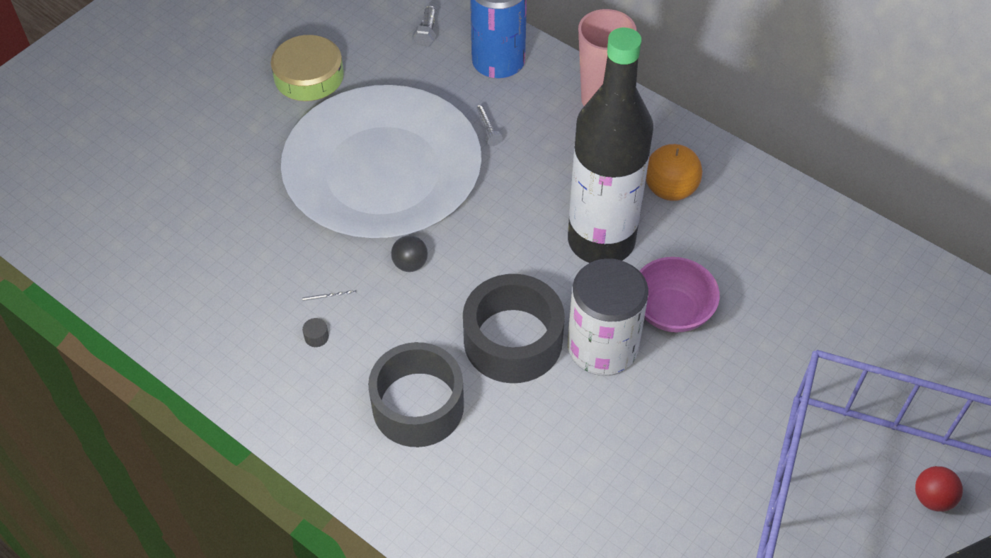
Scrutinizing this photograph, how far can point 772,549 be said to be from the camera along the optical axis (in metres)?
1.042

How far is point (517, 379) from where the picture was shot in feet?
4.065

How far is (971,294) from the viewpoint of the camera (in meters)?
1.308

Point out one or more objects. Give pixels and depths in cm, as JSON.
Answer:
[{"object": "ball", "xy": [938, 488], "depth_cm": 113.4}]

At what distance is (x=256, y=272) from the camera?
1.326m

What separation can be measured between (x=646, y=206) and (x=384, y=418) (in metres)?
0.406

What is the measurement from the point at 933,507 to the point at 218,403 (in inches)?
27.70

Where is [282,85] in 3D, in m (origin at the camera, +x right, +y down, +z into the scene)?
(-0.255, -0.232, 1.455)

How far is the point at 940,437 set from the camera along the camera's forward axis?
3.939 ft

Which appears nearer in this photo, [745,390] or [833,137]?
[745,390]

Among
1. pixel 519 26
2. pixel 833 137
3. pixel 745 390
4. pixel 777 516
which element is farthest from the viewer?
pixel 833 137

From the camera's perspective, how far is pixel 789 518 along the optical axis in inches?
45.68

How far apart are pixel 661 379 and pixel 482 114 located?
401 mm

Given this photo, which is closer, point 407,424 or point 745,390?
point 407,424

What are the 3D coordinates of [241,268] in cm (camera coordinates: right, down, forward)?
(-27.8, -1.2, 132.9)

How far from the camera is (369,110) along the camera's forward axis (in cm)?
144.5

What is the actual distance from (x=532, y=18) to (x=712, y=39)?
0.340 meters

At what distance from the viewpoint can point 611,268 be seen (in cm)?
119.3
